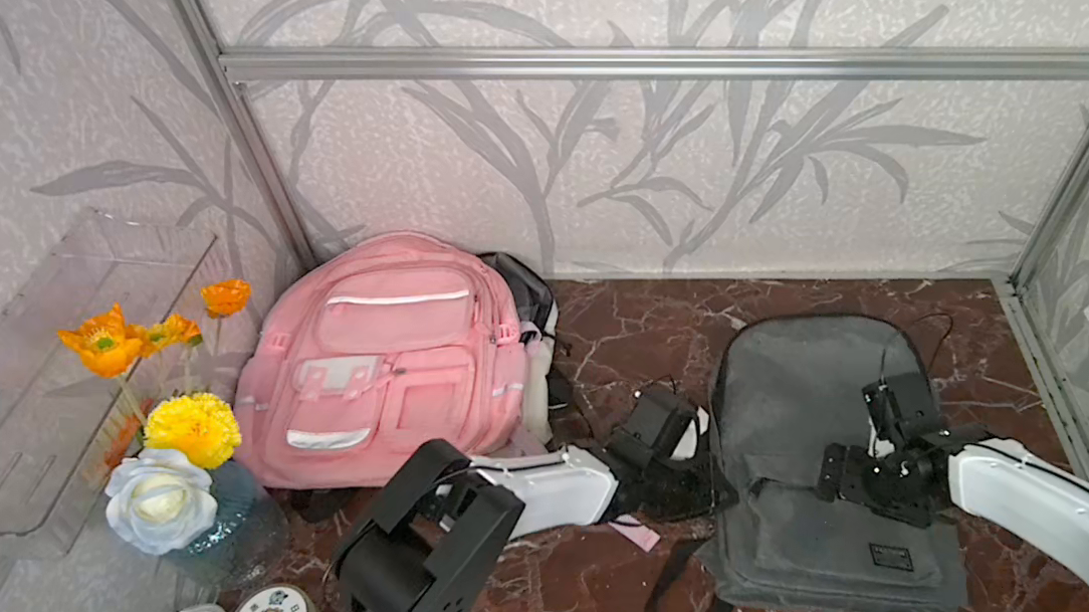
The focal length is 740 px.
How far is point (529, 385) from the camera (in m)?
1.044
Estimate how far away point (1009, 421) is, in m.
1.068
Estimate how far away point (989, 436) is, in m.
0.667
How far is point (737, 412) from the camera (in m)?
1.016
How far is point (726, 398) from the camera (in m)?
1.032
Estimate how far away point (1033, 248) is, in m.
1.205
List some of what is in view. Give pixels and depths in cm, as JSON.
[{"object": "yellow artificial flower", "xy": [202, 425], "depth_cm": 68.3}, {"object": "small orange artificial flower", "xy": [227, 295], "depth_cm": 75.1}, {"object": "teal glass vase", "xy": [246, 537], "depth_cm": 95.2}]
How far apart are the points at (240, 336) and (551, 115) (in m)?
0.546
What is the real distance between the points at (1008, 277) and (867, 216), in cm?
29.1
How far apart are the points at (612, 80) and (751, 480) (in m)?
0.568
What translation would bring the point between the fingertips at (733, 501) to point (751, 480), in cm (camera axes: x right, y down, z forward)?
2.5, -2.4, 1.6
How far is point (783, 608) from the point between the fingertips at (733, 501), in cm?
13.7
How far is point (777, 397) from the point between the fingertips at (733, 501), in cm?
17.6
